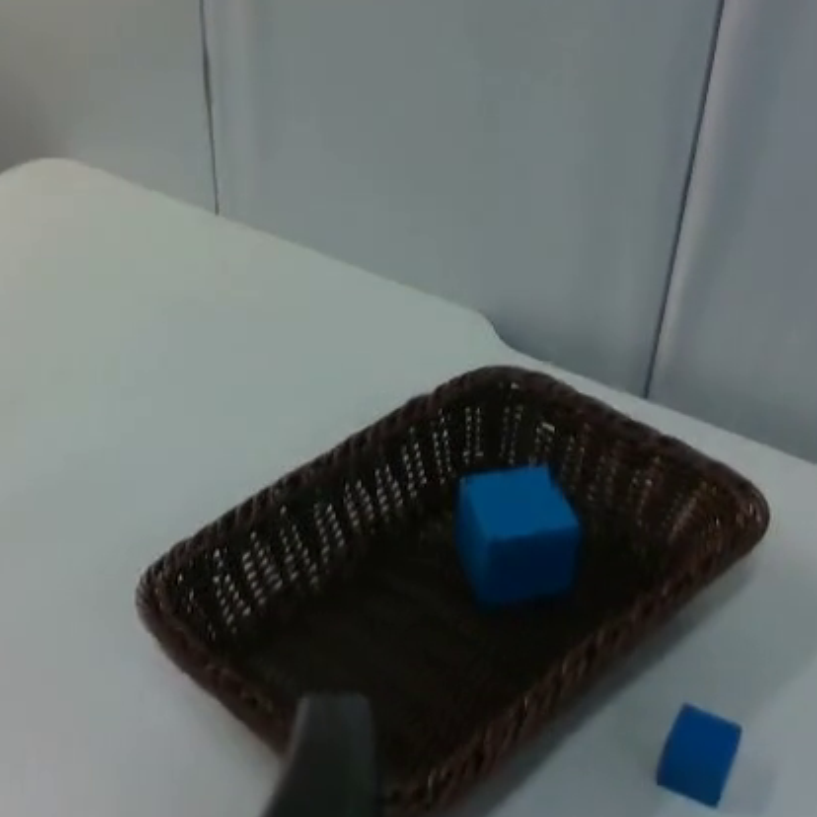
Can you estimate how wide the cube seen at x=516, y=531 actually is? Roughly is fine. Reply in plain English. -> In reality, the cube seen at x=516, y=531 is 7 cm wide.
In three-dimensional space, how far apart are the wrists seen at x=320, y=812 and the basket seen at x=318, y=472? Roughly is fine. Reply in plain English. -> As the crow flies, the wrists seen at x=320, y=812 to the basket seen at x=318, y=472 is 56 cm.
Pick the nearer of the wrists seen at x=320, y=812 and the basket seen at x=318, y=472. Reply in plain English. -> Comparing the wrists seen at x=320, y=812 and the basket seen at x=318, y=472, the smaller distance from the camera belongs to the wrists.
